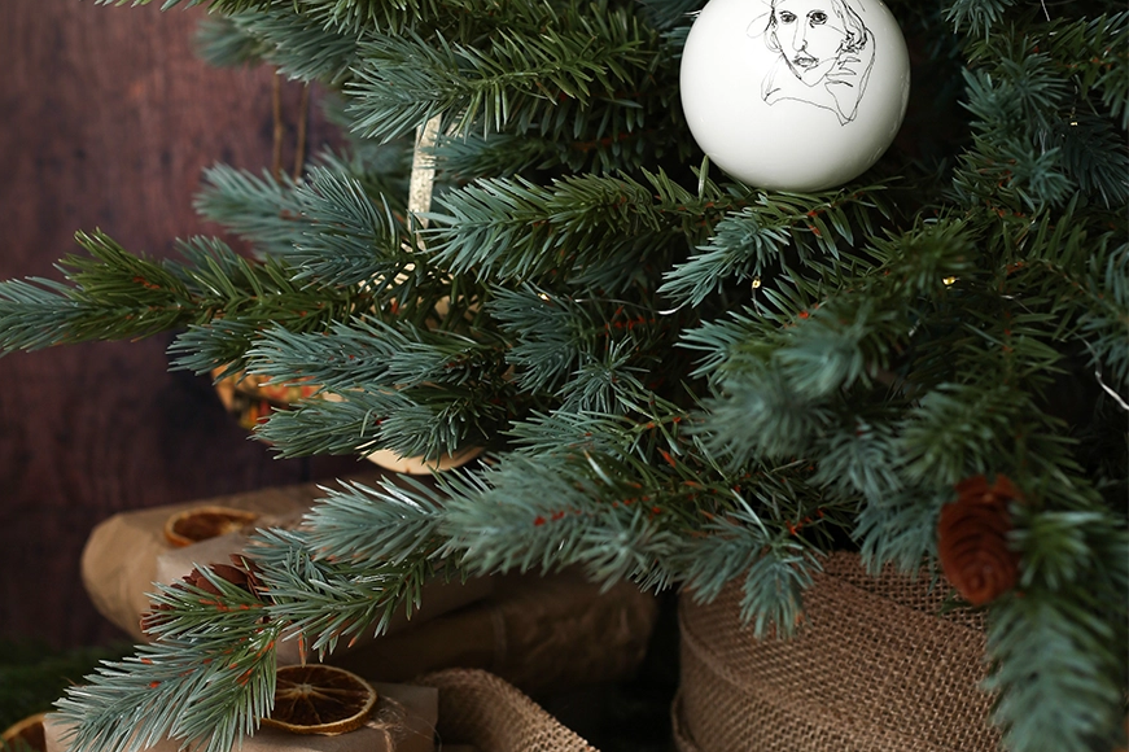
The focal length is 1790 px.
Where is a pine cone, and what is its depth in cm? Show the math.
Location: (979, 538)
Edge pixels: (975, 604), (981, 475)
Span in pixels = sqrt((981 - 975)^2 + (604 - 475)^2) = 129 px
True span: about 3.7 cm
Distance = focal length * true span / span in pixels = 1790 * 3.7 / 129 = 51.3 cm
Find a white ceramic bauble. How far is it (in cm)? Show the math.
Location: (793, 77)
Edge pixels: (685, 113), (902, 43)
Span in pixels = sqrt((902 - 685)^2 + (113 - 43)^2) = 228 px
True span: about 7.7 cm
Distance = focal length * true span / span in pixels = 1790 * 7.7 / 228 = 60.5 cm
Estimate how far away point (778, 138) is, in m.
0.603
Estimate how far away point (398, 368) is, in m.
0.649
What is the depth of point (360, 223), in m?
0.697
